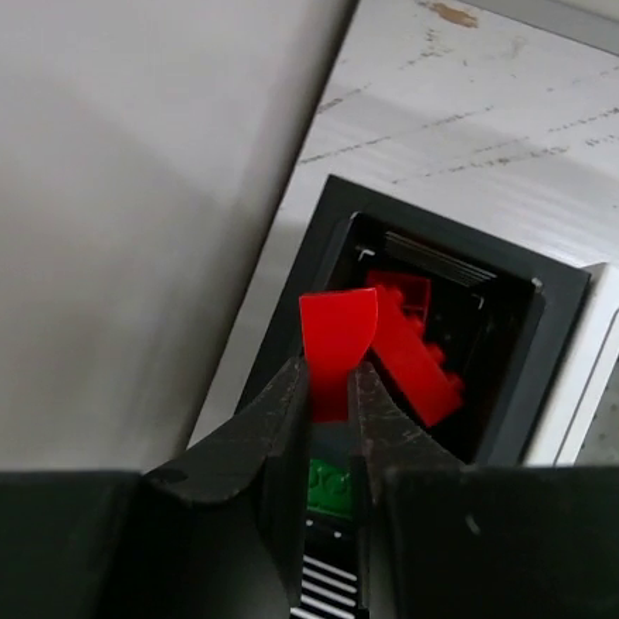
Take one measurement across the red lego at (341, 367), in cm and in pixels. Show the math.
Real size: about 3.1 cm
Opposite edges: (337, 292), (345, 418)
Size in the image = sqrt((345 - 337)^2 + (418 - 292)^2) = 126 px
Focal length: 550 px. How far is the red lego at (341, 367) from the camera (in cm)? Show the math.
Depth = focal length * real size / size in the image = 550 * 3.1 / 126 = 13.5 cm
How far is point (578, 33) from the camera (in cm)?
34.2
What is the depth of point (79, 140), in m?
0.15
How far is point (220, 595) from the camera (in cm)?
6.0
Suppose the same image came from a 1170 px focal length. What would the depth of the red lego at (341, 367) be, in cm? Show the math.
Depth = focal length * real size / size in the image = 1170 * 3.1 / 126 = 28.8 cm
